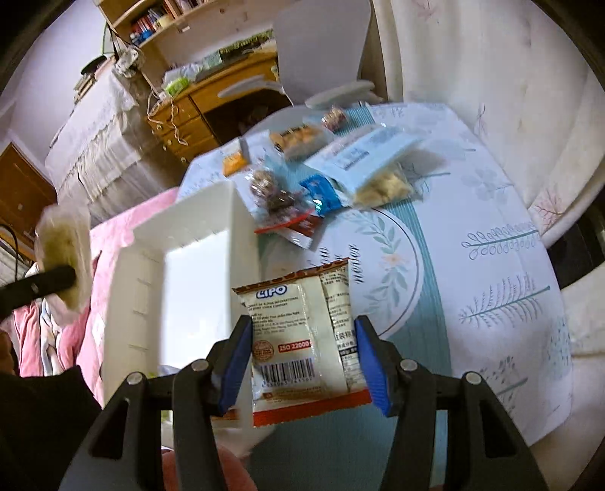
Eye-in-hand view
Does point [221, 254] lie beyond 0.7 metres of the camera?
No.

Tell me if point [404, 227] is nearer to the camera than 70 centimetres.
Yes.

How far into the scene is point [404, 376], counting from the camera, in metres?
0.073 metres.

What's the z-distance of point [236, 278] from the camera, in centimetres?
22.0 centimetres.

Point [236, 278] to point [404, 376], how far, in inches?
7.2 inches.

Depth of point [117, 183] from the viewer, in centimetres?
117.1 centimetres.

